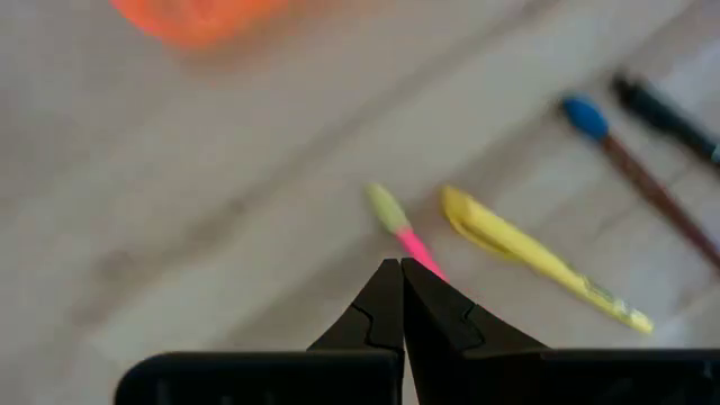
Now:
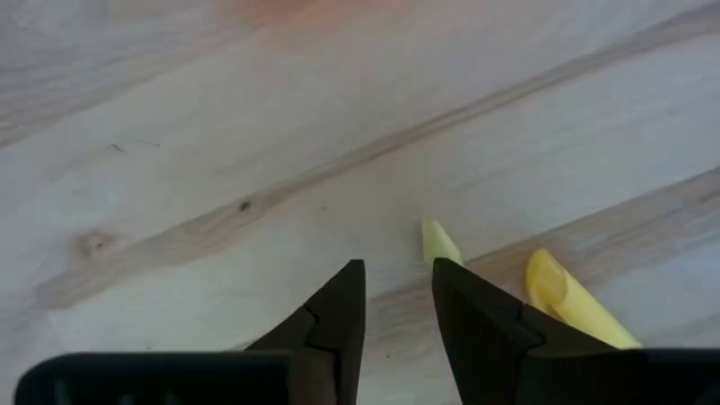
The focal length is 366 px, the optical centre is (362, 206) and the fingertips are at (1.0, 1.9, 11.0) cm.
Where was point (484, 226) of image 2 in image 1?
[408, 177]
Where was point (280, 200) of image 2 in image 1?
[259, 195]
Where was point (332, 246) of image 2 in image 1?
[308, 224]
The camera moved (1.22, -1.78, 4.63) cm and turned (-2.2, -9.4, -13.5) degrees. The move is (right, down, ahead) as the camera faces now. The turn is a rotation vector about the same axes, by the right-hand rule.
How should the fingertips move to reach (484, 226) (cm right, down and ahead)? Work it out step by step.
Match in image 1: (408, 177)
Lens distortion: small
Without the rotation = (408, 177) rotated by (2.2, 9.4, 13.5) degrees = (478, 181)
Shift in y = 181 - 226 = -45 px
Pixels from centre = 181 - 206 = -25 px
Depth = (focal length × move down - pixels from centre × move ahead) / shift = (366 × (-1.78) - (-25) × 4.63) / (-45) = (-651.48 - (-115.75)) / (-45) = -535.73 / (-45) = 11.9 cm
Right of the camera = (x - centre x) × depth / focal length = (484 - 362) × 11.9 / 366 = 4.0 cm
Down from the camera = (y - centre y) × depth / focal length = (226 - 206) × 11.9 / 366 = 0.7 cm
From the fingertips = (right, down, depth) - fingertips = (4.0, 0.7, 11.9) - (1.0, 1.9, 11.0) = (3.0, -1.2, 0.9) cm
Is that point where the fingertips would close? maybe
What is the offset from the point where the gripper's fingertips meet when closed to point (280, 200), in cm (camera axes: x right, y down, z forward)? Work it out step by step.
Match in image 1: (259, 195)
Lens distortion: small
Without the rotation = (259, 195) rotated by (2.2, 9.4, 13.5) degrees = (328, 165)
Shift in x = 328 - 280 = 48 px
Pixels from centre = 328 - 362 = -34 px
Depth = (focal length × move right - pixels from centre × move ahead) / shift = (366 × 1.22 - (-34) × 4.63) / 48 = (446.52 - (-157.42)) / 48 = 603.94 / 48 = 12.6 cm
Right of the camera = (x - centre x) × depth / focal length = (280 - 362) × 12.6 / 366 = -2.8 cm
Down from the camera = (y - centre y) × depth / focal length = (200 - 206) × 12.6 / 366 = -0.2 cm
From the fingertips = (right, down, depth) - fingertips = (-2.8, -0.2, 12.6) - (1.0, 1.9, 11.0) = (-3.8, -2.1, 1.6) cm
Is that point where the fingertips would close? no
